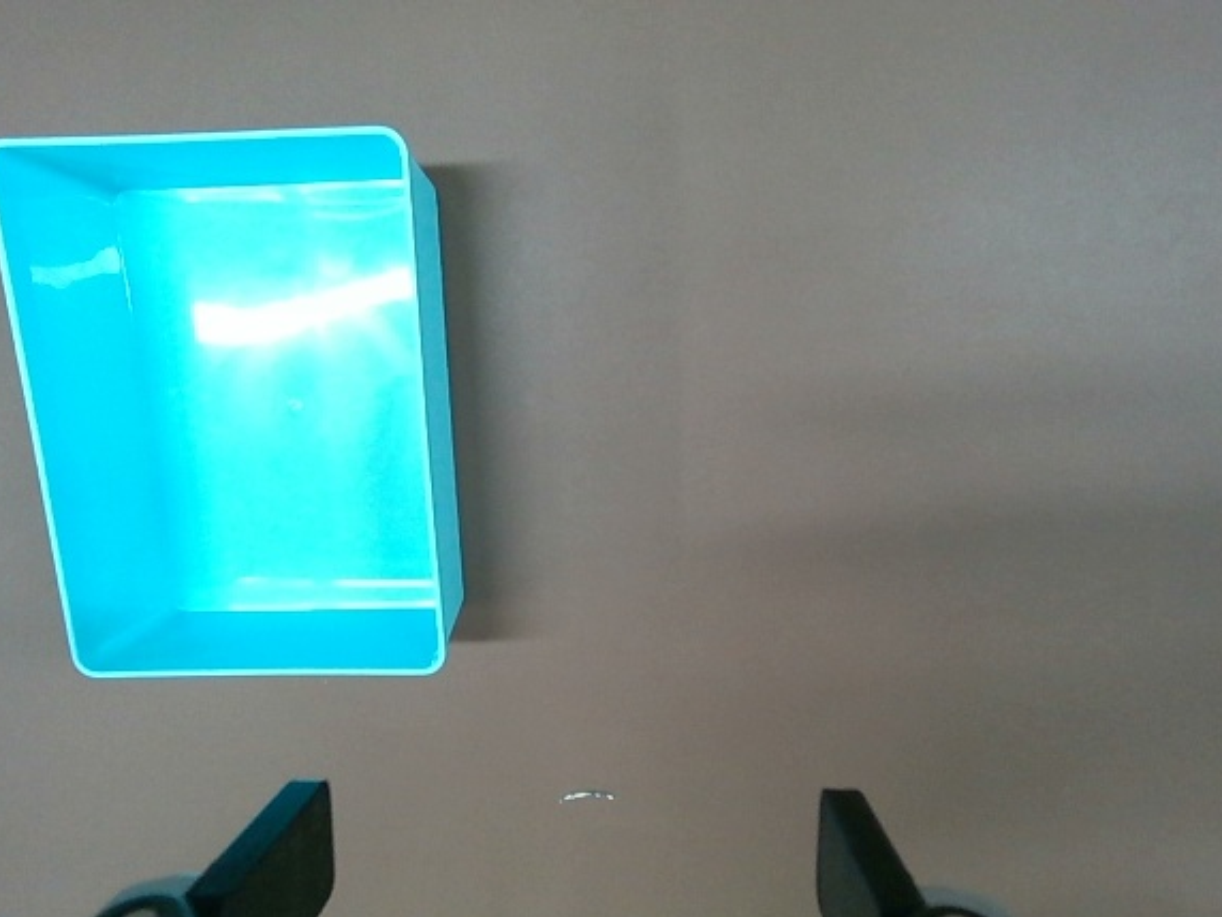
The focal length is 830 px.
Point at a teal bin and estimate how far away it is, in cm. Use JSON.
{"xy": [225, 298], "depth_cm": 57.0}
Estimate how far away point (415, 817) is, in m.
0.659
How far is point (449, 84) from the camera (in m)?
0.537
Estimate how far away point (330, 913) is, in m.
0.680
